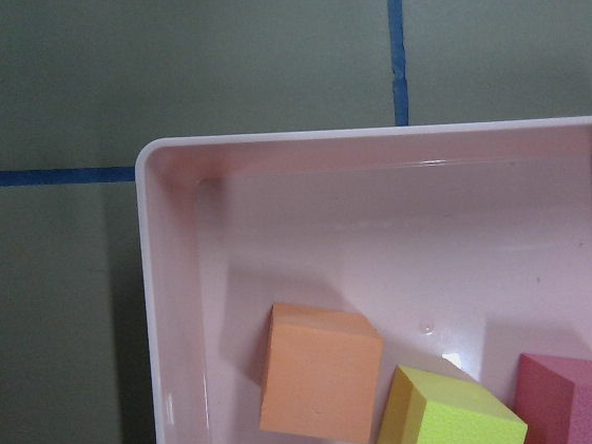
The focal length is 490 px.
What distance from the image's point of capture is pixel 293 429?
0.28m

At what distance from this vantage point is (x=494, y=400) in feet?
1.02

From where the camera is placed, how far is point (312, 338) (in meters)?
0.28

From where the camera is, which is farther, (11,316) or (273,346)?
(11,316)

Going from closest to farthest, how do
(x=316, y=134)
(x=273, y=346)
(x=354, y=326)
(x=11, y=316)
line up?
(x=316, y=134), (x=273, y=346), (x=354, y=326), (x=11, y=316)

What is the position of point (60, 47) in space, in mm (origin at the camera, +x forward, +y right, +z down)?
(328, -158, -117)

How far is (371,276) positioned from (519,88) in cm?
16.8

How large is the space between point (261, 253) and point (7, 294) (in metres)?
0.17

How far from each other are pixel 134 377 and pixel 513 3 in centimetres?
36.8

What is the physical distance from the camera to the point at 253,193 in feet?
1.09

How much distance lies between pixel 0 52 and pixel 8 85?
0.02 metres

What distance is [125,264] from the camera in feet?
1.09

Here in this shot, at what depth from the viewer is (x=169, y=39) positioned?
33.2 cm

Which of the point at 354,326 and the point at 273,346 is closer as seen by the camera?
the point at 273,346

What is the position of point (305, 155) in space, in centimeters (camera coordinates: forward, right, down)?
(27.7, 0.5, -3.8)

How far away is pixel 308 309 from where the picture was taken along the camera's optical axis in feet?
1.06

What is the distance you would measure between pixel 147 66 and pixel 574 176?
1.001 feet

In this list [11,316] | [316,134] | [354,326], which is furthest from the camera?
[11,316]

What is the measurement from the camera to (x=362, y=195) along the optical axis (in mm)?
337

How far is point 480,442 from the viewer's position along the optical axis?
0.914ft

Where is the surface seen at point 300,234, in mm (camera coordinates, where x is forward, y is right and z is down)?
(335, 3, 9)

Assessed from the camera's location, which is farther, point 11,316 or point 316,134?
point 11,316

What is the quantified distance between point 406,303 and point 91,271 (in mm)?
216
